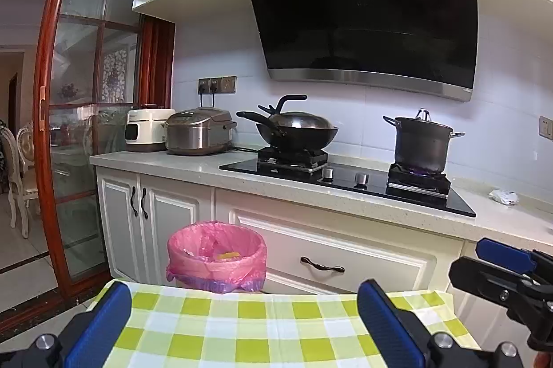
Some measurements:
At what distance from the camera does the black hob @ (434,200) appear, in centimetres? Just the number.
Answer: 63.6
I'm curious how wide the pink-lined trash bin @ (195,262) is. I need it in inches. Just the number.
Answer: 8.8
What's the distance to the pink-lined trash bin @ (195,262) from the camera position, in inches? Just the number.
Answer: 22.5
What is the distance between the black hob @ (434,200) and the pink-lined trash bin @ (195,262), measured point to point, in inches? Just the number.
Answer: 25.8
